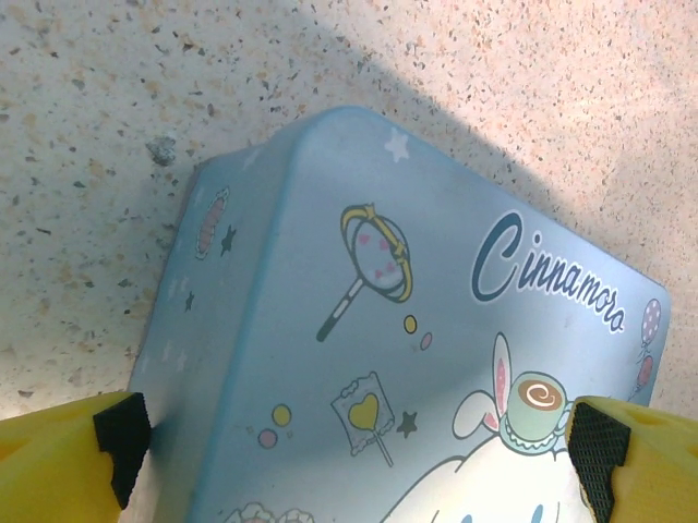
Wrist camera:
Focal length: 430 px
nearer the camera, point (105, 177) or point (594, 31):
point (105, 177)
depth reading for point (79, 339) (centimeters):
11.9
greater camera distance (point (275, 72), point (672, 153)):
point (672, 153)
